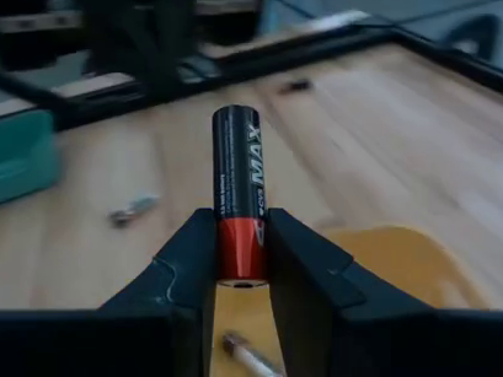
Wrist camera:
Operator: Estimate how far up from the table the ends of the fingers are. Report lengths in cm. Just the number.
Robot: 18.3
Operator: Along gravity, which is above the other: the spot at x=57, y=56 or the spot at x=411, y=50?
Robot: spot at x=57, y=56
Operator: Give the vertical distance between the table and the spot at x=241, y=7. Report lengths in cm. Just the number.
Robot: 18.2
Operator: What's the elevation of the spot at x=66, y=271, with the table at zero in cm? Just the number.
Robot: 0.0
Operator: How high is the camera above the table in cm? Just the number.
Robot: 26.3
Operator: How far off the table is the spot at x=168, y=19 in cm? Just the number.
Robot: 19.7
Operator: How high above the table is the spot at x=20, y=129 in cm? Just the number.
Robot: 4.2
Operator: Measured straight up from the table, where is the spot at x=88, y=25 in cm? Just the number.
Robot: 20.2
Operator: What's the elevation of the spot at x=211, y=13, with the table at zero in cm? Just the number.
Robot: 18.3
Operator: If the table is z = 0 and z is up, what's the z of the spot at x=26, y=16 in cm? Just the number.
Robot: 21.4
